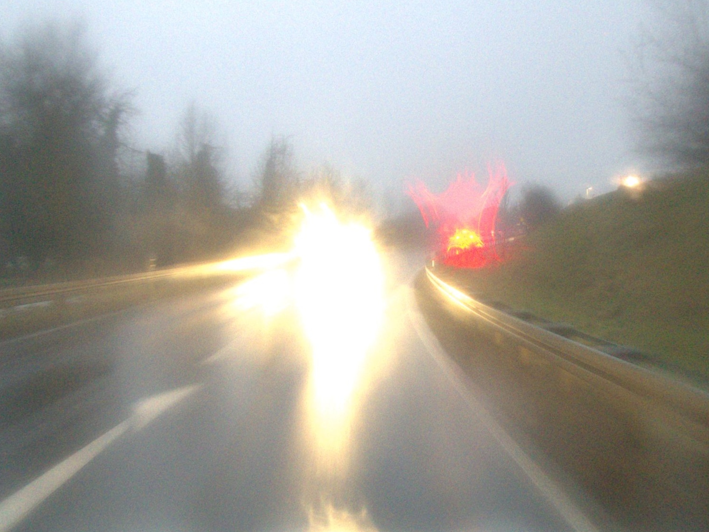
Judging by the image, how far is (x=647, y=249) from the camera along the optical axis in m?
18.2

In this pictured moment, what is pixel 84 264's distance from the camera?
136 ft

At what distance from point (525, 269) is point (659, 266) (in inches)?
524

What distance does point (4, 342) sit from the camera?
11907 millimetres

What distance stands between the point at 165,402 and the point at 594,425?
13.7 feet

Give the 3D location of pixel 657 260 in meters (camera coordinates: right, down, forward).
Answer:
(6.67, -0.12, 16.96)

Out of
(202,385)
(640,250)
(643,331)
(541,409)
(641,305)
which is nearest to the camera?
(541,409)

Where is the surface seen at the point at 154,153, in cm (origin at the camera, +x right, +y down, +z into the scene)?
(-1831, -982, 6979)

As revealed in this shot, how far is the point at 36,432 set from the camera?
6348 millimetres

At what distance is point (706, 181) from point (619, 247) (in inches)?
107

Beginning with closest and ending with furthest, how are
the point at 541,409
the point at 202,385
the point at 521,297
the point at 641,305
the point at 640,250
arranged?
the point at 541,409 < the point at 202,385 < the point at 641,305 < the point at 640,250 < the point at 521,297

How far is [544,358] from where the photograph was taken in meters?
11.3

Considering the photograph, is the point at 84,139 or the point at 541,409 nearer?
the point at 541,409

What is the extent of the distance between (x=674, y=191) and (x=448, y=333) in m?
10.1

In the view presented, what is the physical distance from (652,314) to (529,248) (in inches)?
825

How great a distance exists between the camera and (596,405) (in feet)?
27.0

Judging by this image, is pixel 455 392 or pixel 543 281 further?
pixel 543 281

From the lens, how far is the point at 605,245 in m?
22.1

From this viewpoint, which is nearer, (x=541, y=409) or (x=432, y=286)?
(x=541, y=409)

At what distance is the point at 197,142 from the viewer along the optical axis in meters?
38.0

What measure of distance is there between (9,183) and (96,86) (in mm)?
19749

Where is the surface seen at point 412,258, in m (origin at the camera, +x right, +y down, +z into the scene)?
(1.83, -0.22, 24.11)

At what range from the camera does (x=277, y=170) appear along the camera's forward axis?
5221cm
